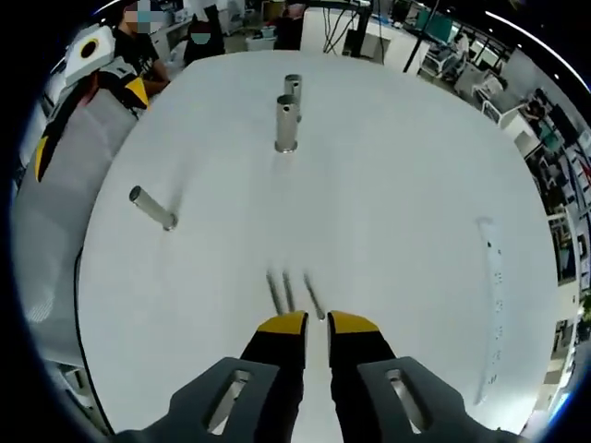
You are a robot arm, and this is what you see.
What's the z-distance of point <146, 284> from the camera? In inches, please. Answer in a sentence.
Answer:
Measured from the camera, point <146, 284> is 5.2 inches away.
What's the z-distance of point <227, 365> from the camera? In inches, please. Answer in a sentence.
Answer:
Measured from the camera, point <227, 365> is 2.1 inches away.
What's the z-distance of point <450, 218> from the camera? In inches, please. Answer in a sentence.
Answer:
Measured from the camera, point <450, 218> is 7.5 inches away.
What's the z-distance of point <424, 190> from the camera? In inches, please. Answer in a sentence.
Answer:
Measured from the camera, point <424, 190> is 7.8 inches away.
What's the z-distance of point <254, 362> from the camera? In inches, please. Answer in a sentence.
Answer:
Measured from the camera, point <254, 362> is 2.4 inches away.
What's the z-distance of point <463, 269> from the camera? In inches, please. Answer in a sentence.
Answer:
Measured from the camera, point <463, 269> is 6.6 inches away.
